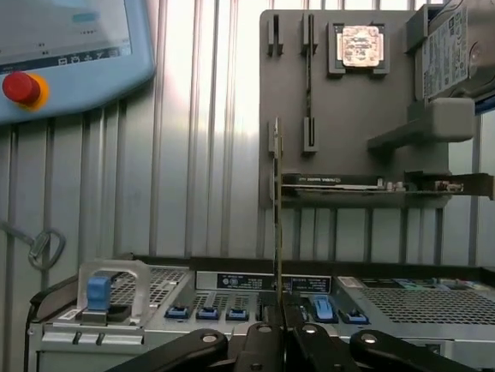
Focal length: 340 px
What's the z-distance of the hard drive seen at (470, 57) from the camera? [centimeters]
26.8 centimeters
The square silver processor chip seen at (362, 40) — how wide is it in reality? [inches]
1.7 inches
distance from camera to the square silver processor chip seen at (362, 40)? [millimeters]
354 millimeters
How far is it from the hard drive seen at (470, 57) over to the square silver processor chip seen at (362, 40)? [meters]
0.117 meters
